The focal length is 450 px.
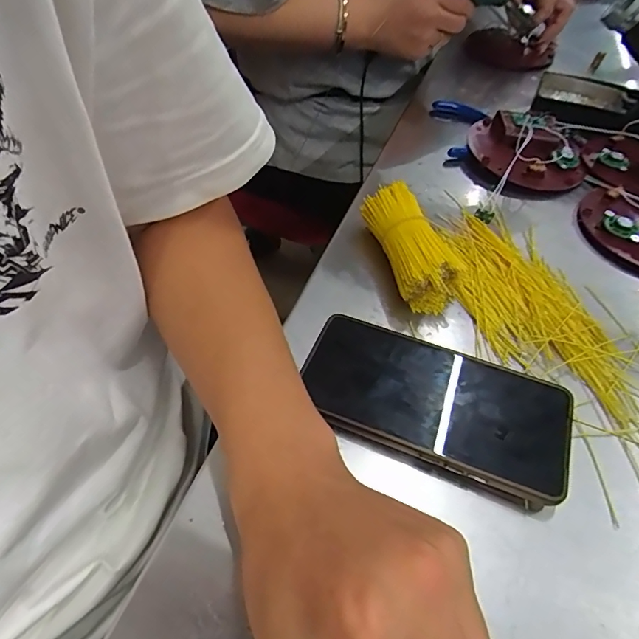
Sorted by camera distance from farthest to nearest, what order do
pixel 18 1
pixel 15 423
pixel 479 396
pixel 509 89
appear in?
pixel 509 89 > pixel 479 396 > pixel 15 423 > pixel 18 1

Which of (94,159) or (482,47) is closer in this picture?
(94,159)

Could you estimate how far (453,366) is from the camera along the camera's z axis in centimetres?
29.1

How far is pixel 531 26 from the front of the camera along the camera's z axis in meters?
0.60

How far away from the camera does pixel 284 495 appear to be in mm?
194

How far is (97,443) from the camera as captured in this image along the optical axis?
251 millimetres

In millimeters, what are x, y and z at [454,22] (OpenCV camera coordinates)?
(149, -327, 501)

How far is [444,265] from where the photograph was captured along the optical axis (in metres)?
0.32

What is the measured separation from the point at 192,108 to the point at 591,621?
1.095 ft

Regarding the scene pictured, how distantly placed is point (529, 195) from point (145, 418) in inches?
15.35

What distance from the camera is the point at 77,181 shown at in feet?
0.66

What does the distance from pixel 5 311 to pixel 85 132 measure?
80 millimetres

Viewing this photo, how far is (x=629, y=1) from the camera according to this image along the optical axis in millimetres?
403

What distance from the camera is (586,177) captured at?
444 mm

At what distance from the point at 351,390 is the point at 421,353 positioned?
0.181 feet

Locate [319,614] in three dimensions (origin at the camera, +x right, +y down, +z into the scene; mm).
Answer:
(0, 98, 151)

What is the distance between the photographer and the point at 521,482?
0.24m

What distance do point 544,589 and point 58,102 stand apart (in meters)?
0.32

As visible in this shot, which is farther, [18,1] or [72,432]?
[72,432]

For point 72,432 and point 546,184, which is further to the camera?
point 546,184

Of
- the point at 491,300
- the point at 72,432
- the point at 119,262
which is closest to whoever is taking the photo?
the point at 72,432

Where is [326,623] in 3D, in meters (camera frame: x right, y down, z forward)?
(0.002, 0.099, 0.148)

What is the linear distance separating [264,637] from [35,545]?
0.14 metres
